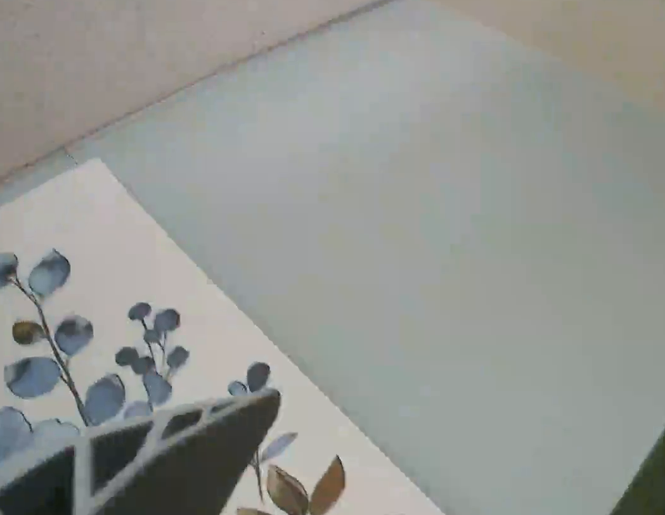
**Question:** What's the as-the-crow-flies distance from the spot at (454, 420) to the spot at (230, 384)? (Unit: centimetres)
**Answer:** 38.3 centimetres

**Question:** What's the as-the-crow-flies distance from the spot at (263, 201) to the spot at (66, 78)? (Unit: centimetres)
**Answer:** 60.5 centimetres

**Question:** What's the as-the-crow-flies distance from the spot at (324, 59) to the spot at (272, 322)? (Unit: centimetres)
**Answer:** 94.0 centimetres

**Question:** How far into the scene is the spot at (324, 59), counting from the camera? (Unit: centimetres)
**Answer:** 180.8 centimetres

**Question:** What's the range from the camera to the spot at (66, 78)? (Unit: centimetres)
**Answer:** 155.5 centimetres

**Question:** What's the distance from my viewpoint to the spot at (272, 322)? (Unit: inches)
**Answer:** 46.6 inches

